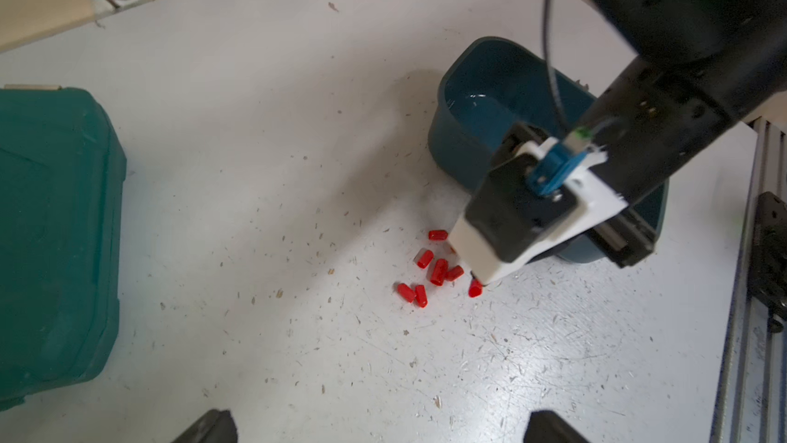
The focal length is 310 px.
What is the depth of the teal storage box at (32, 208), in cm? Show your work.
Real size ~ 18.4 cm
Opposite edges: (32, 89), (32, 393)
Size in the image = 393 - 89 = 304 px
Distance from the camera = focal length * real size / size in the image = 310 * 18.4 / 304 = 18.8 cm
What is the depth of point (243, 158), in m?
0.29
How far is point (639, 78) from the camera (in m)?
0.16
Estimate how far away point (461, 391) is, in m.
0.25
